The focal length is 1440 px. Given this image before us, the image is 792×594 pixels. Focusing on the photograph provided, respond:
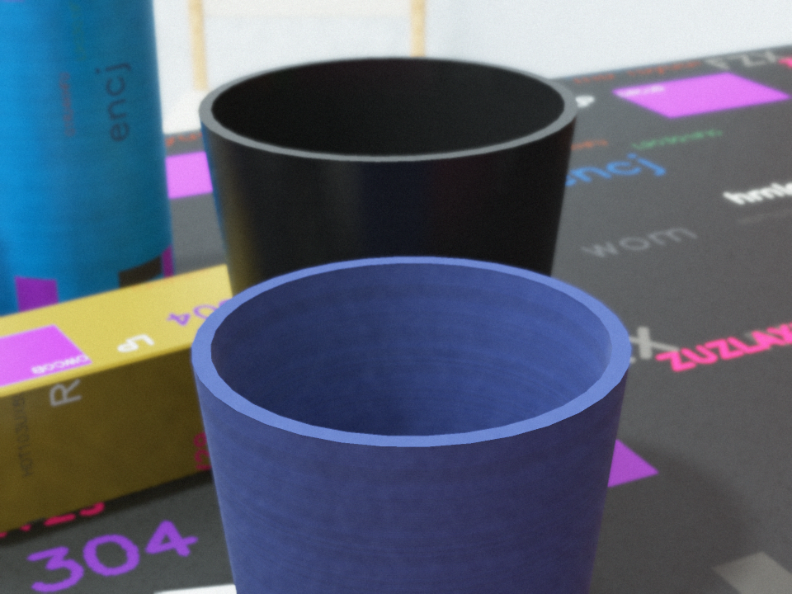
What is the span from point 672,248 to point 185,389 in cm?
22.8

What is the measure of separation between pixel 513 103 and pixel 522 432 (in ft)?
0.53

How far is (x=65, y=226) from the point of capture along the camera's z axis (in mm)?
451

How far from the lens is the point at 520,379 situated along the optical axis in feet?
0.84

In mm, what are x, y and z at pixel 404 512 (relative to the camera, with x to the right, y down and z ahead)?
(1, 30, 203)

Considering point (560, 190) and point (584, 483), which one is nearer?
point (584, 483)

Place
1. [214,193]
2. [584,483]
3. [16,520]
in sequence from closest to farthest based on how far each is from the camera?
1. [584,483]
2. [214,193]
3. [16,520]

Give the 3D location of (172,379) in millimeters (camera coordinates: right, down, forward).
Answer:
(-58, 21, 376)

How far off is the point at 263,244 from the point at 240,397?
0.10 meters

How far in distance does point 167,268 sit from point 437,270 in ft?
0.79

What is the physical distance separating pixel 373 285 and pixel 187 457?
146 millimetres

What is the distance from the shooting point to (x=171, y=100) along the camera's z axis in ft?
12.31

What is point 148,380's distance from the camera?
1.222 ft

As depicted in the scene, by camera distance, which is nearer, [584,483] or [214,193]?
[584,483]

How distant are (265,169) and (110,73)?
16.3cm

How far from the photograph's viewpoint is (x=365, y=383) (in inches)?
10.40

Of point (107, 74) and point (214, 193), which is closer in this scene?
point (214, 193)

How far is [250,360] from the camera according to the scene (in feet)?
0.81

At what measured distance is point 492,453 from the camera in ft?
0.66

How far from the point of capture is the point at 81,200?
0.45 m

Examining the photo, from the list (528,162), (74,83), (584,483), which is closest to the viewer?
(584,483)

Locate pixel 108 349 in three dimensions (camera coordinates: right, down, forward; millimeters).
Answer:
(-74, 14, 373)

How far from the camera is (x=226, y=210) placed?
12.27 inches
